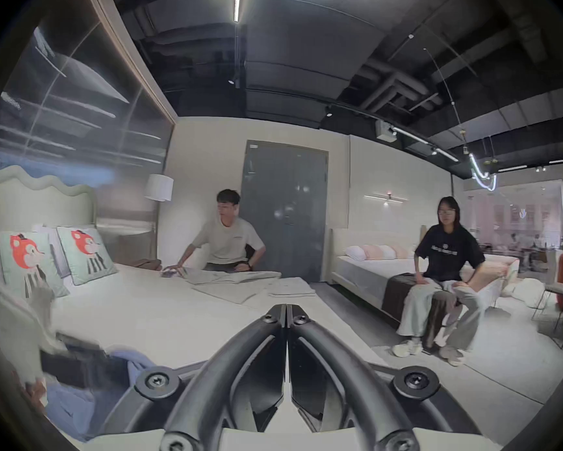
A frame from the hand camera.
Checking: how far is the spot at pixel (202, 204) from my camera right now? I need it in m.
2.76
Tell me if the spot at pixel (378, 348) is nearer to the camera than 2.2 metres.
Yes.
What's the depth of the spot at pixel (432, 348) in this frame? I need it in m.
0.90
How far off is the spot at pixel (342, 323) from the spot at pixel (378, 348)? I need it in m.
0.89
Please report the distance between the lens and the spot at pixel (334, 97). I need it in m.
2.16
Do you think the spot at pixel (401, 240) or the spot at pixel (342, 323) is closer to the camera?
spot at pixel (342, 323)
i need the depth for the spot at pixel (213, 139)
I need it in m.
2.80
